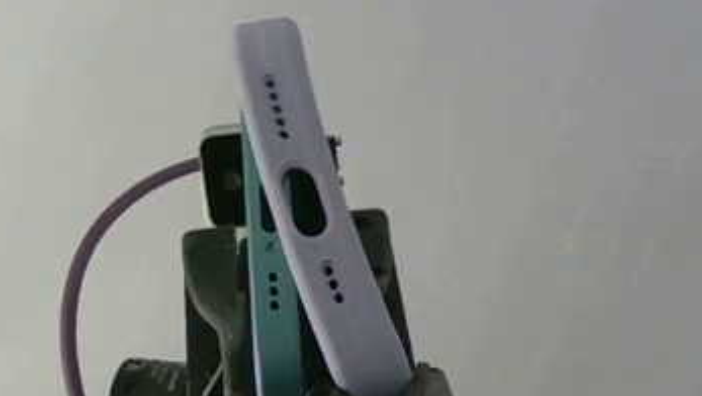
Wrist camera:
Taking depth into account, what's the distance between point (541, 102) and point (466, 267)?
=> About 0.149 m
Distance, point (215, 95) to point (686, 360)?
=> About 0.458 m
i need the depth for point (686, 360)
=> About 0.737 m
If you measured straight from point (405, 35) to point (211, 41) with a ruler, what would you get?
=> About 0.154 m
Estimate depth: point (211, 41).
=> About 0.715 m
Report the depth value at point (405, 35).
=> About 0.703 m
